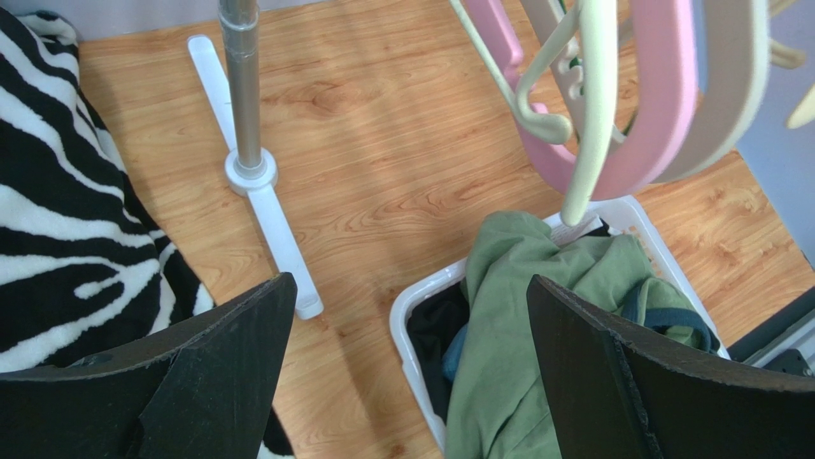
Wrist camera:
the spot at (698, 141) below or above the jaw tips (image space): Above
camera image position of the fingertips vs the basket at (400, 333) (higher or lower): Higher
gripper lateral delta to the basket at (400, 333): Left 12 millimetres
